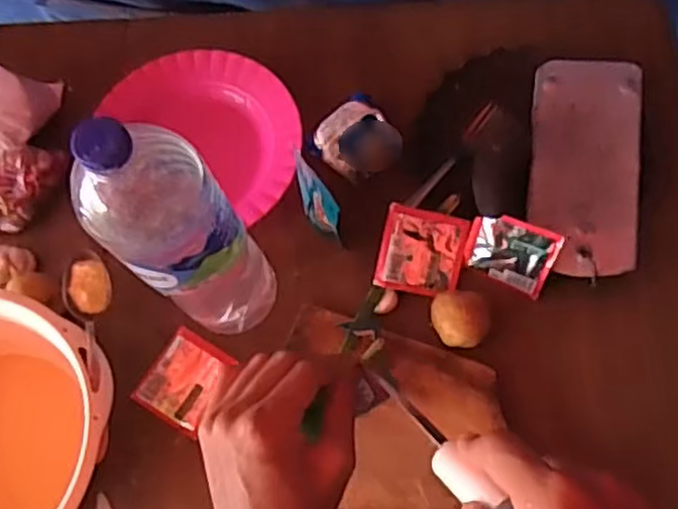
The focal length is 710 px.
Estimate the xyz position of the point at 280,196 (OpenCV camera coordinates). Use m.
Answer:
(-0.057, -0.058, 0.707)

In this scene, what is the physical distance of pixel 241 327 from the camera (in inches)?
27.45

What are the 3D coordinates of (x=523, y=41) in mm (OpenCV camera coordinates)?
(194, -225, 739)

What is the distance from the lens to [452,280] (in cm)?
67.7

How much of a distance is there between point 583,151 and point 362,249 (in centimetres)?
24.0

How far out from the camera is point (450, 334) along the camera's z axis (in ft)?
2.09

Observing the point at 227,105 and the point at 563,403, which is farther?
the point at 227,105

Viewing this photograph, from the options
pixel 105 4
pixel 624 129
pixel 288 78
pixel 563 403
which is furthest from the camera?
pixel 105 4

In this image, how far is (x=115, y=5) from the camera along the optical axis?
1.09 m

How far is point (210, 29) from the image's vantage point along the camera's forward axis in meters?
0.84

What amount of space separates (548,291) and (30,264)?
1.654 ft

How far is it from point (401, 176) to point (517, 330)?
19.4 centimetres

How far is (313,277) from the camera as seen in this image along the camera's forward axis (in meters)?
0.71

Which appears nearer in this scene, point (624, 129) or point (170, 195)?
point (170, 195)

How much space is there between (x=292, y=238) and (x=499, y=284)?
0.21m

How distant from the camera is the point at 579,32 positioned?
73.5cm

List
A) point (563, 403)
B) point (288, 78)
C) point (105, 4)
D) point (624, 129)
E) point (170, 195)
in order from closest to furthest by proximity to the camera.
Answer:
point (170, 195) → point (563, 403) → point (624, 129) → point (288, 78) → point (105, 4)

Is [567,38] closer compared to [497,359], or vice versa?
[497,359]

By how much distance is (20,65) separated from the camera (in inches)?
31.64

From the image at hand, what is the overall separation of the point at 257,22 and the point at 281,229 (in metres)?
0.28

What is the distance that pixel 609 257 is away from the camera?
2.109 ft

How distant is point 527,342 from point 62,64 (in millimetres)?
598

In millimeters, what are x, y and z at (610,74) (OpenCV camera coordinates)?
(280, -186, 717)
